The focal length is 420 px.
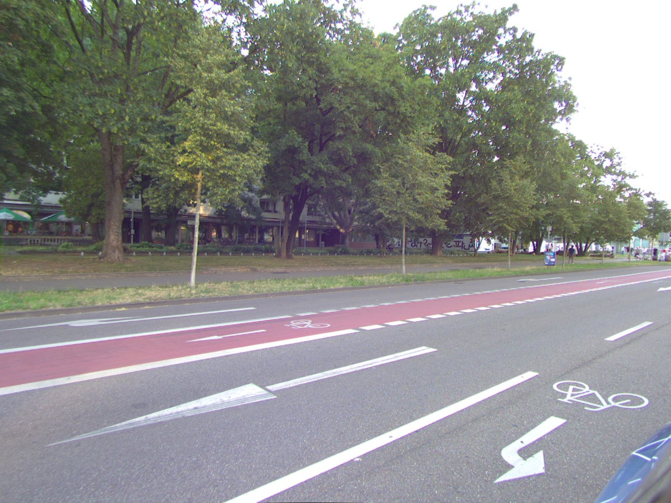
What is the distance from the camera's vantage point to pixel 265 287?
43.2 feet

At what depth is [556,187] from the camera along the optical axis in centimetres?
4092

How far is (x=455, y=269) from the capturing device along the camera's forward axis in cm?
2424

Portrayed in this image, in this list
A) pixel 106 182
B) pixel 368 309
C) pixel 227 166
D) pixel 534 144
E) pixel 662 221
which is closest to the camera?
pixel 368 309

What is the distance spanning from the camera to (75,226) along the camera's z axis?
146 ft

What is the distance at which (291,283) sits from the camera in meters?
14.7

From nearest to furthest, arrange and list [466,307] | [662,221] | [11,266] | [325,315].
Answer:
[325,315], [466,307], [11,266], [662,221]

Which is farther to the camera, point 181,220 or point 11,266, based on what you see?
point 181,220

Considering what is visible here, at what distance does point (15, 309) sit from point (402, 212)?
14.5 m

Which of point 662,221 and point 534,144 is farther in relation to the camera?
point 662,221

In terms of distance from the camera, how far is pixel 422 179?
18037 millimetres

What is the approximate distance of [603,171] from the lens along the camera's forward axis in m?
49.4

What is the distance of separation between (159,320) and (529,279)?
685 inches

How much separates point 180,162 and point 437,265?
64.5 ft

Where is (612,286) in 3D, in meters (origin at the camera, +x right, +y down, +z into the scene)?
(10.92, 1.32, 17.18)

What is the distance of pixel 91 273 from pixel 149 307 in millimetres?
6011

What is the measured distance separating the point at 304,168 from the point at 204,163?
6.92 m

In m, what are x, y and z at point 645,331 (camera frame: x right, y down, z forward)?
(5.63, 1.40, 7.93)

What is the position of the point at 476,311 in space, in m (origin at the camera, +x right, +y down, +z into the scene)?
(3.27, 1.34, 9.95)

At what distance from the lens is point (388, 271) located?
805 inches

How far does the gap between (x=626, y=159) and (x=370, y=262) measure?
50.3 meters

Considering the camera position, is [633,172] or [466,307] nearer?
[466,307]

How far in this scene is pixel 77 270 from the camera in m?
14.3
